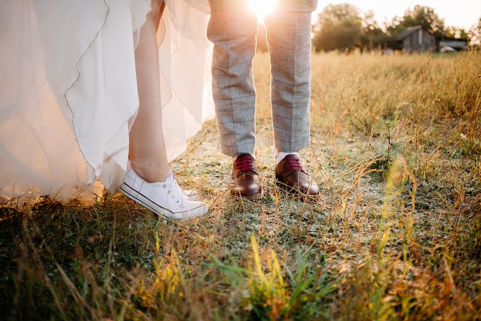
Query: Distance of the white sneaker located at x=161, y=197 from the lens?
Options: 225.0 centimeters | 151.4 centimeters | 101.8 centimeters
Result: 101.8 centimeters
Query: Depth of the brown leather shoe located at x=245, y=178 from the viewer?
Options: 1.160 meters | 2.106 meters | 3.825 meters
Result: 1.160 meters
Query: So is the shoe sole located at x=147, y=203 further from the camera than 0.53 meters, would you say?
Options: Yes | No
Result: Yes
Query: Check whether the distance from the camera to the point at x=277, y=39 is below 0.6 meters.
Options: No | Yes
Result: No
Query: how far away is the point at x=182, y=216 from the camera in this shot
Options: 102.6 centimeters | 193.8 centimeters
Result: 102.6 centimeters
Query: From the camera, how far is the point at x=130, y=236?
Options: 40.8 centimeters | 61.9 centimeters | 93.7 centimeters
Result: 93.7 centimeters
